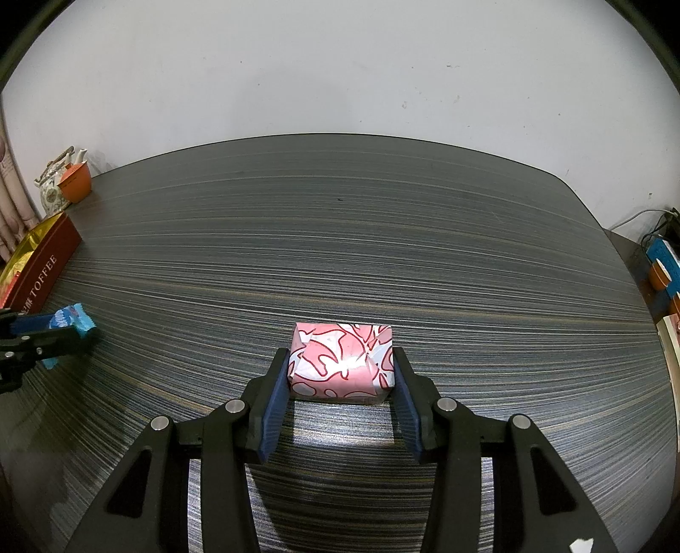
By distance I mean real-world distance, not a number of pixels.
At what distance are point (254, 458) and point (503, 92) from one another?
45.5 centimetres

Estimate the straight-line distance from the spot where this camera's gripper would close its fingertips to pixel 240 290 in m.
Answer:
0.078

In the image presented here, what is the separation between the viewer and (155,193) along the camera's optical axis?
0.265 m

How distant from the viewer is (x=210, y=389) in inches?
4.67

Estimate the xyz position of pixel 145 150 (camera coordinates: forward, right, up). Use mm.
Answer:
(369, -384, 275)

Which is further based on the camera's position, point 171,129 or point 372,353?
point 171,129

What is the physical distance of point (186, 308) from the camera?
0.152 m

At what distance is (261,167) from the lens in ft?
0.910

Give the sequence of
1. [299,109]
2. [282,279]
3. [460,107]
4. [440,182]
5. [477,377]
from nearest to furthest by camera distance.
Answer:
1. [477,377]
2. [282,279]
3. [440,182]
4. [460,107]
5. [299,109]

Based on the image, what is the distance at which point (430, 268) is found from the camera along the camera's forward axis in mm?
171

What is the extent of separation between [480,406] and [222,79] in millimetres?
482

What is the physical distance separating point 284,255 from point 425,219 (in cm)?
11.8

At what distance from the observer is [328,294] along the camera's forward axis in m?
0.158

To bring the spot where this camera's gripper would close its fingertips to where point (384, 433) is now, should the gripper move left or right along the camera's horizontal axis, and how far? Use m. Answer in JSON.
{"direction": "right", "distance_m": 0.021}

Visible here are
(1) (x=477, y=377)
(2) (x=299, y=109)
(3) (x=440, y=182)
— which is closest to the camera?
(1) (x=477, y=377)

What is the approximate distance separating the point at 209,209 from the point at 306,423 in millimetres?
211

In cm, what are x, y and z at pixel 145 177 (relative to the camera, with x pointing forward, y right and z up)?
(31.5, -31.2, 18.0)

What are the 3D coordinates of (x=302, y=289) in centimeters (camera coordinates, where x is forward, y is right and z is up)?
(16.0, -2.1, -0.1)

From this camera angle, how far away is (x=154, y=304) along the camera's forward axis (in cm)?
15.4

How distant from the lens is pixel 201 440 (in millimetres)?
62

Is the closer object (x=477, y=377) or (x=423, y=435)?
(x=423, y=435)

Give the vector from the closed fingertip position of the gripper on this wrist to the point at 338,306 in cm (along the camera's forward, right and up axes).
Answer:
(2.3, 0.0, 2.6)

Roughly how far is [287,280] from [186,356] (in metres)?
0.079

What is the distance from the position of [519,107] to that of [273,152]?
0.370m

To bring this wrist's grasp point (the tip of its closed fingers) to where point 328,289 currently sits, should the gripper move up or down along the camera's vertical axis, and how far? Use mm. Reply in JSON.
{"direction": "up", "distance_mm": 35}

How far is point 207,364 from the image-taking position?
5.02 inches

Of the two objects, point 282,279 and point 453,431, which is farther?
point 282,279
